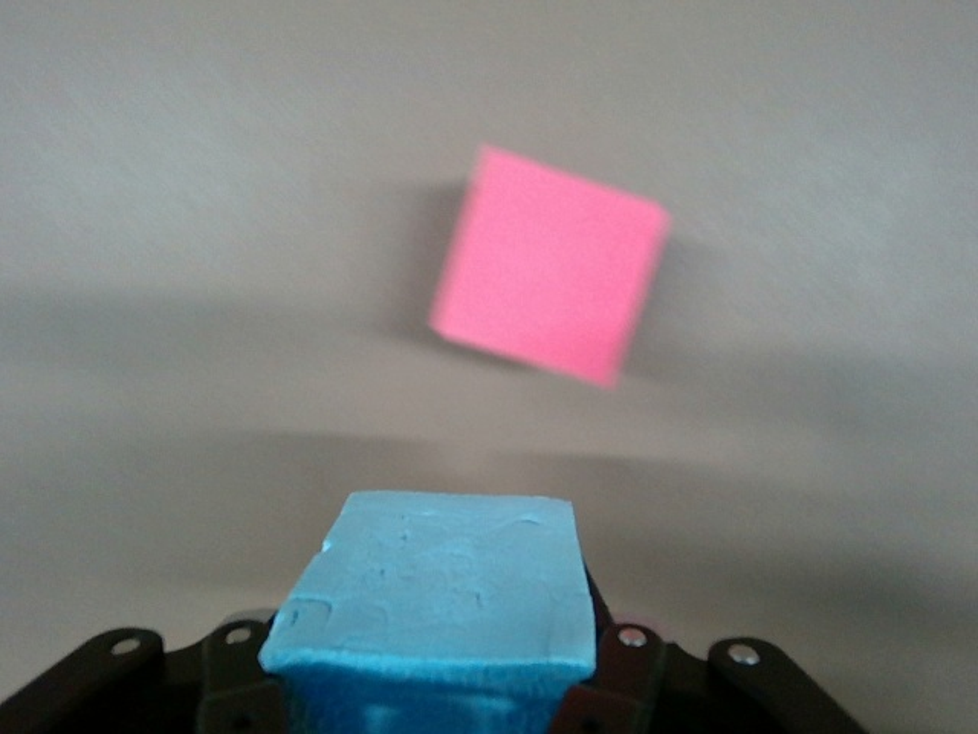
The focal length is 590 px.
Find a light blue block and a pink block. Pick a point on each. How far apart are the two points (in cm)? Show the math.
Light blue block: pixel (439, 615), depth ≈ 10.6 cm
Pink block: pixel (552, 263), depth ≈ 18.6 cm
Difference across the image ≈ 8.3 cm
Depth difference = 18.6 - 10.6 = 8.0 cm
Distance = sqrt(difference across the image^2 + depth difference^2) = sqrt(8.3^2 + 8.0^2) = 11.5 cm
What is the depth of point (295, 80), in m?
0.232
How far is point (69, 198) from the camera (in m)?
0.240
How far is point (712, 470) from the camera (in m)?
0.259
